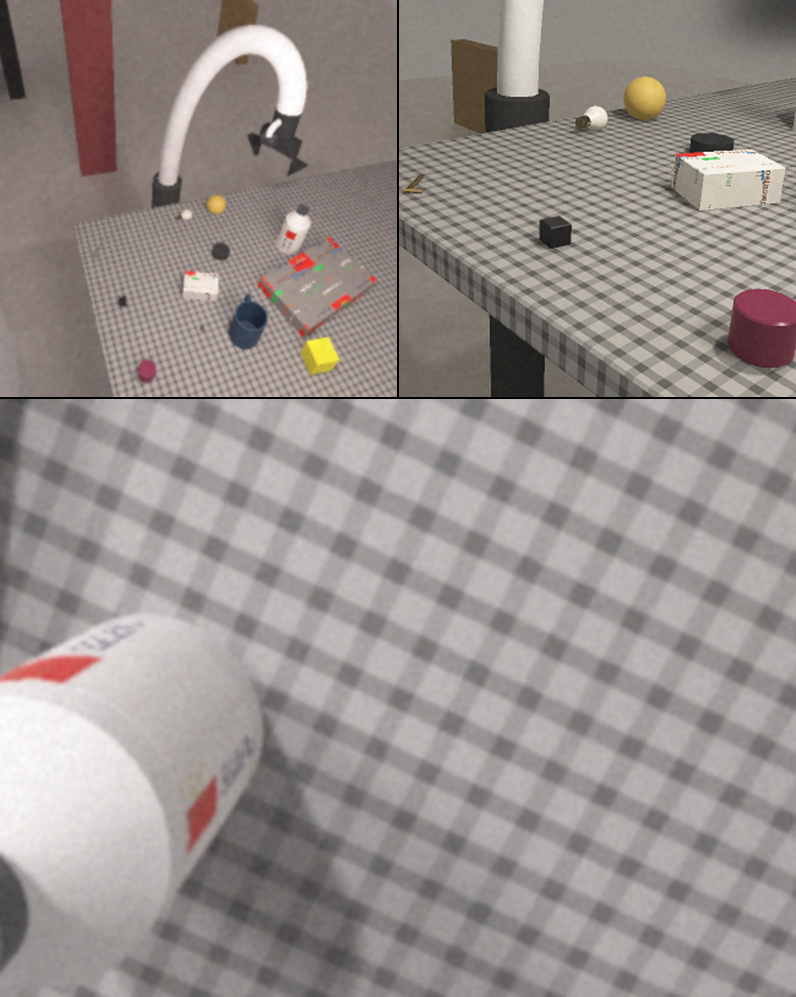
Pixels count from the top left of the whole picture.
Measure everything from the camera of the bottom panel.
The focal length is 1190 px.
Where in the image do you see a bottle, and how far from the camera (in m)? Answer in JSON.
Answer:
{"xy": [51, 813], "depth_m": 0.234}

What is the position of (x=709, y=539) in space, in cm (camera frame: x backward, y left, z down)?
(-33.1, -8.6, -4.4)

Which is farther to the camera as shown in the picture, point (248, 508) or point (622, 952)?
point (622, 952)

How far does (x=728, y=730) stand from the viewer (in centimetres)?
34.3

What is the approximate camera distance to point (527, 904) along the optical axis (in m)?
0.360

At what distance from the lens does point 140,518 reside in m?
0.342

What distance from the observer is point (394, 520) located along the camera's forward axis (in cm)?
33.7

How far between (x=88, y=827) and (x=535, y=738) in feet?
0.493

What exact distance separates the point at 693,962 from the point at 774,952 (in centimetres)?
2.4

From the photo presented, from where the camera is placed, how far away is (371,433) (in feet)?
1.087

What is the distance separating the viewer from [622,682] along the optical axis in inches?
13.46

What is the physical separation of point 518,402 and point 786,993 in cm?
19.4

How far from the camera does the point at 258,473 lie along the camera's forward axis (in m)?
0.337

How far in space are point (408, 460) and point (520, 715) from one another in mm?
79

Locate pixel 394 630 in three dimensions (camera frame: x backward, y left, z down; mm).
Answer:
(-344, 1, -20)

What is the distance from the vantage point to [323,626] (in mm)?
345
